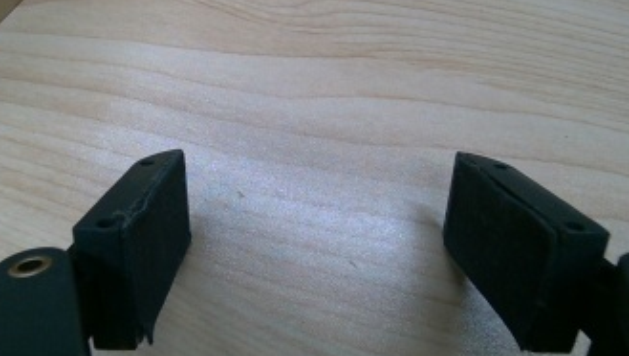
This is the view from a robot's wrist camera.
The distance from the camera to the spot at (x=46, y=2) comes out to 137 millimetres.
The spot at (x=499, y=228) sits 78 millimetres from the camera.
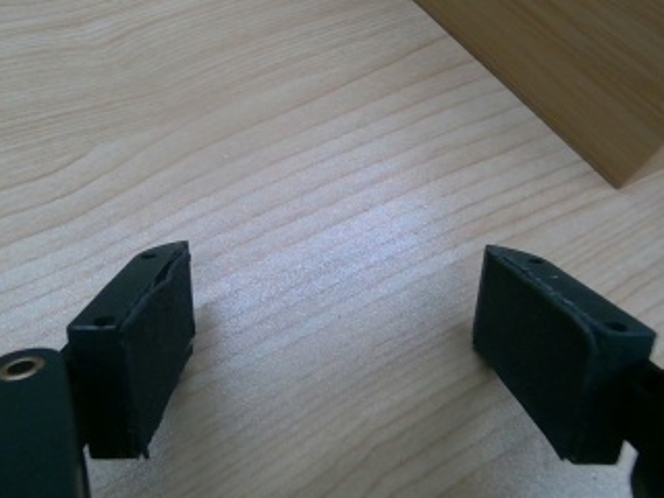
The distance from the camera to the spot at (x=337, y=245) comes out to 118 millimetres.
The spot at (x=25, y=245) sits 110 millimetres from the camera.
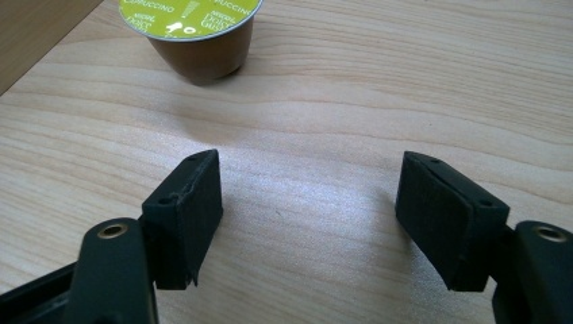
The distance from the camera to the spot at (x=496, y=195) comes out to 110 millimetres.
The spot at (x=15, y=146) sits 118 millimetres from the camera.
